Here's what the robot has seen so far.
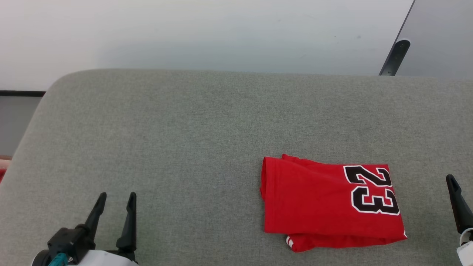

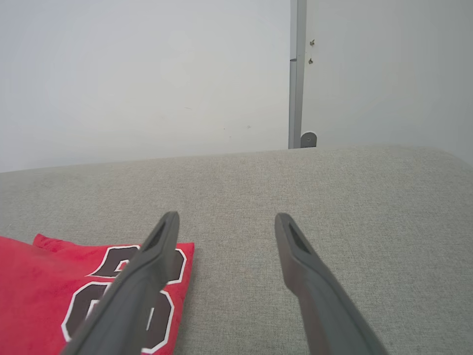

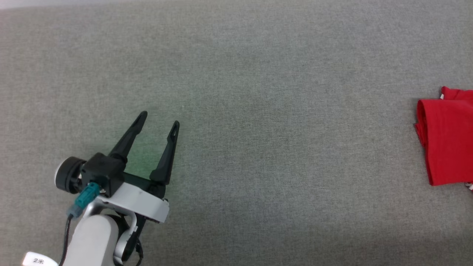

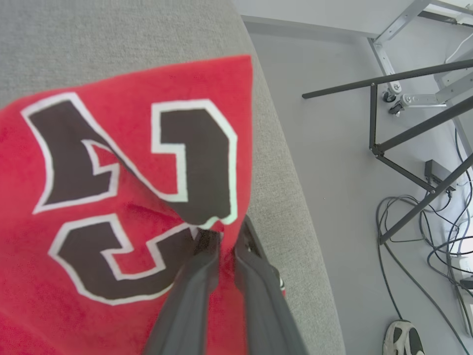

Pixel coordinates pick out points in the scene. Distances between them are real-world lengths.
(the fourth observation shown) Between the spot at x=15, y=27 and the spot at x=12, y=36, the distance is 0.9 centimetres.
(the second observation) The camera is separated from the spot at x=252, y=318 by 20.6 centimetres.
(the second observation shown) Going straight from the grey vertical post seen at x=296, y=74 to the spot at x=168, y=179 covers 40.9 centimetres.
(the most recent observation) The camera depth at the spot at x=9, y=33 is 17.2 centimetres.
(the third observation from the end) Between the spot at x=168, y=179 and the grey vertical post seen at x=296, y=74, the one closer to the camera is the spot at x=168, y=179.
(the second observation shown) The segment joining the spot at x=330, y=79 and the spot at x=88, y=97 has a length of 62.7 centimetres.
